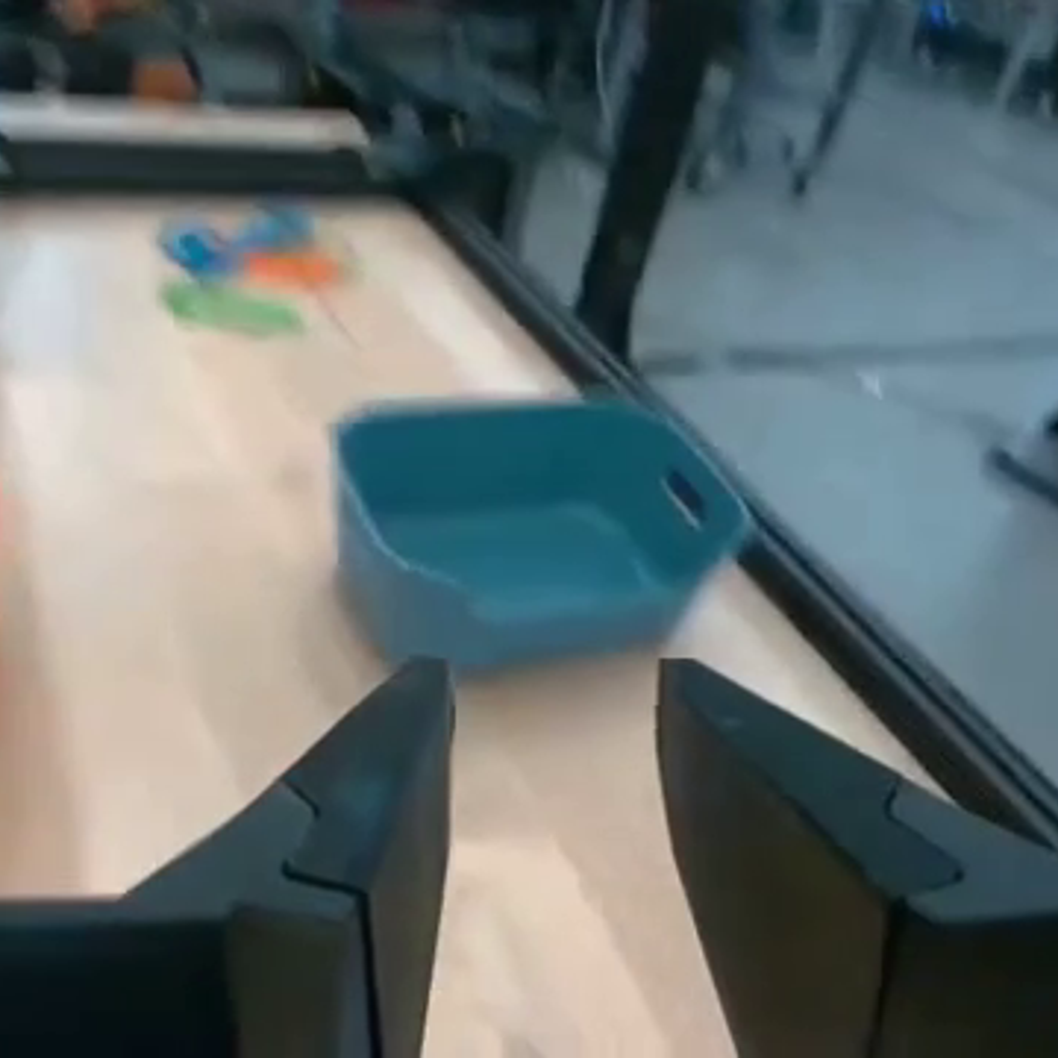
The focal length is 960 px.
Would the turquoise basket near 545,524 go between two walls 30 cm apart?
Yes.

